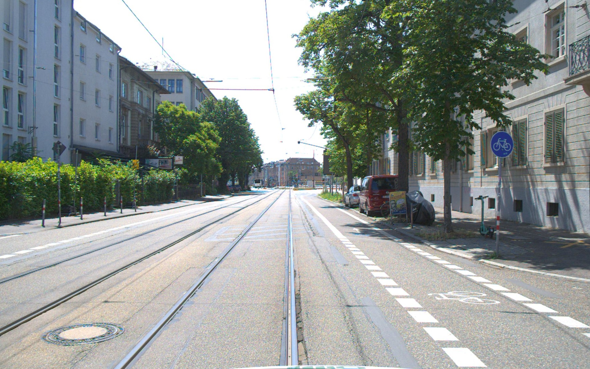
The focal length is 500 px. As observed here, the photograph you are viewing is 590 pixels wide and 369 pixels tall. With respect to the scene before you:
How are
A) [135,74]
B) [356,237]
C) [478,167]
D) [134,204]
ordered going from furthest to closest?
1. [135,74]
2. [134,204]
3. [478,167]
4. [356,237]

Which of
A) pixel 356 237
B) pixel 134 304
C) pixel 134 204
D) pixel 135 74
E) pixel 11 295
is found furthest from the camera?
pixel 135 74

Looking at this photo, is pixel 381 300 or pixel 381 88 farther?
pixel 381 88

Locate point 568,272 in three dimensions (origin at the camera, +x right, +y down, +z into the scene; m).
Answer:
(5.37, 1.73, 9.94)

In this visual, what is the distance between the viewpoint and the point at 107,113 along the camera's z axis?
149 ft

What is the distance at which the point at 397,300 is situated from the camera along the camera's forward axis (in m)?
6.60

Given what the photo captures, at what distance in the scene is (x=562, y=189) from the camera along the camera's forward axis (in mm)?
16418

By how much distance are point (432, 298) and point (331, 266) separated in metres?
2.93

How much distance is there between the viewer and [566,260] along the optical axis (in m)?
11.0

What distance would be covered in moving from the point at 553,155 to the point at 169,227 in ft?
44.7

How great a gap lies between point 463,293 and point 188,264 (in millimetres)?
5045

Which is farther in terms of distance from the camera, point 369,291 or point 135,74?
point 135,74

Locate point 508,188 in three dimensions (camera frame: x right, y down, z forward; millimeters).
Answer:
(8624, 257, 20487)

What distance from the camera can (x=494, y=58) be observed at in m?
13.4

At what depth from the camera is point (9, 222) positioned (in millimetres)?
19281

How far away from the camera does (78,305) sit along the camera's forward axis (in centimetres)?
619

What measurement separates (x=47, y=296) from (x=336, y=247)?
7.17 metres

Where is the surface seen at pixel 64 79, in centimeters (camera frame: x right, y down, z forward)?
(-1748, -718, 3679)

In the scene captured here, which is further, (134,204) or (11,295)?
(134,204)

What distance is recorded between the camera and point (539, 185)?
1798 centimetres

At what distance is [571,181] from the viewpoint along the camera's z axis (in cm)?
1595

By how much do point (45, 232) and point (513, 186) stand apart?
17.5 metres

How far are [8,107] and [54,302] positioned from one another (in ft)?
92.5
